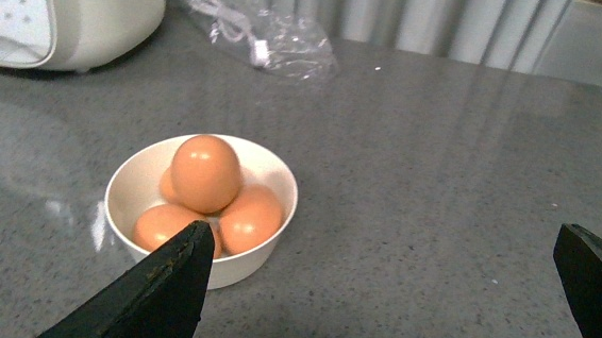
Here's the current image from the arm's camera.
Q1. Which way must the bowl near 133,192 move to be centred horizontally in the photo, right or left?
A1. right

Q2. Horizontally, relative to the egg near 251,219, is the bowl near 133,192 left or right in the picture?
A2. left

